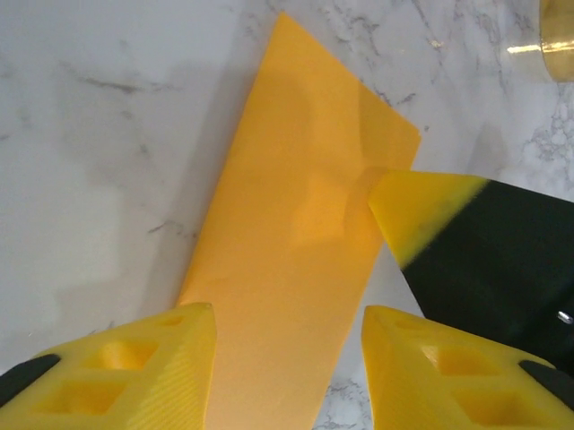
tool tip to the thin orange-yellow paper sheet at 290,242 - 4.6 cm
